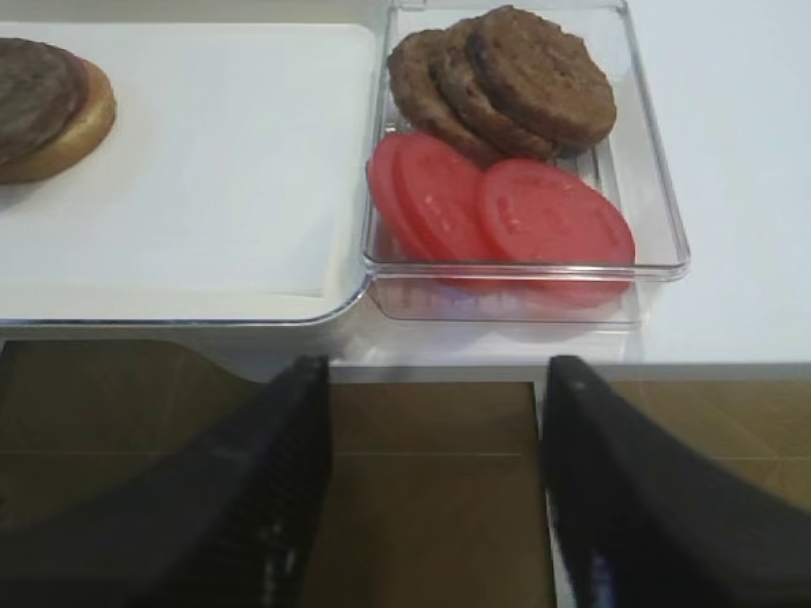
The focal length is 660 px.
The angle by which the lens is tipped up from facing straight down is 32°.
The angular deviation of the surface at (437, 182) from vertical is 48°.
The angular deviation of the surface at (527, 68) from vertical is 56°.
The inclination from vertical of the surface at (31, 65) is 87°.
